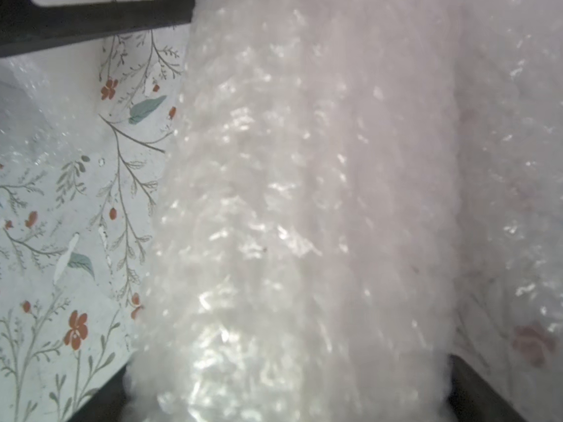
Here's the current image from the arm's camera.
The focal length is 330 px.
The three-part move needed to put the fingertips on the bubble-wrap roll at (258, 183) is 1 cm left, 6 cm up and 0 cm forward.
